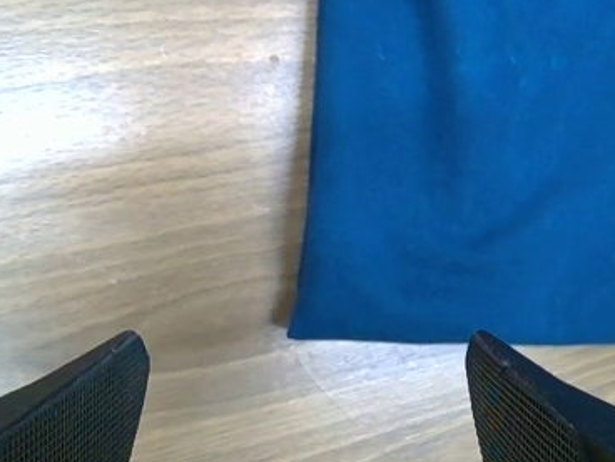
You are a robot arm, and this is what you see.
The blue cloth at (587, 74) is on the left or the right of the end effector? right
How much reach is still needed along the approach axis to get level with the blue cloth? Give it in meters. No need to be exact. 0.11 metres
